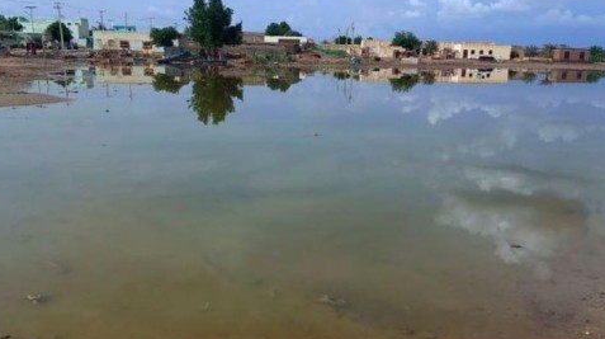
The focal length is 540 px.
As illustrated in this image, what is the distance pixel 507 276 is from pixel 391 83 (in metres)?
40.0

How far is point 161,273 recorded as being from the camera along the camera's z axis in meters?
7.30

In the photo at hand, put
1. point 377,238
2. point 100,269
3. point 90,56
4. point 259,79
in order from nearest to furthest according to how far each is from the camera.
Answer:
1. point 100,269
2. point 377,238
3. point 259,79
4. point 90,56

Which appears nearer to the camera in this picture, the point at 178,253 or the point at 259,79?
the point at 178,253

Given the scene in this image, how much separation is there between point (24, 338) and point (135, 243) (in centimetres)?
275

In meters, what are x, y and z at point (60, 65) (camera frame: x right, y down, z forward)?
(-24.61, -10.56, 55.19)

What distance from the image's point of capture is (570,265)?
8068 millimetres

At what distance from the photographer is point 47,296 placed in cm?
656

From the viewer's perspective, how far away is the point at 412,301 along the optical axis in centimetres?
681

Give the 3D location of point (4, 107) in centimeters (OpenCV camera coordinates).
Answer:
(-1209, -252, 2200)

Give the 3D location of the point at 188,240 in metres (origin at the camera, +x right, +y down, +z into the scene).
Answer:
(-1.79, 1.11, 8.48)

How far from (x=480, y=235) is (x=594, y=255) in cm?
172

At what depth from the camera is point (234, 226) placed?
914cm

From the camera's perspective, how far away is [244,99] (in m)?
30.1

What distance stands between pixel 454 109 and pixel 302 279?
22174 mm

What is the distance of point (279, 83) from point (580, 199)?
111 ft

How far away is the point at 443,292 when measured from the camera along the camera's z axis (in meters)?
7.09

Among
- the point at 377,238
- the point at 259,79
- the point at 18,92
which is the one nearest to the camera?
the point at 377,238

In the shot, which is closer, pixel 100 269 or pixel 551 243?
pixel 100 269

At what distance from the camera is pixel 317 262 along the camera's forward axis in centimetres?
787

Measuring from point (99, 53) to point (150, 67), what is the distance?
14395 millimetres

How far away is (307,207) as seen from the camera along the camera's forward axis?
10.3m

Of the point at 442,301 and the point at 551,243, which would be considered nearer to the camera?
the point at 442,301
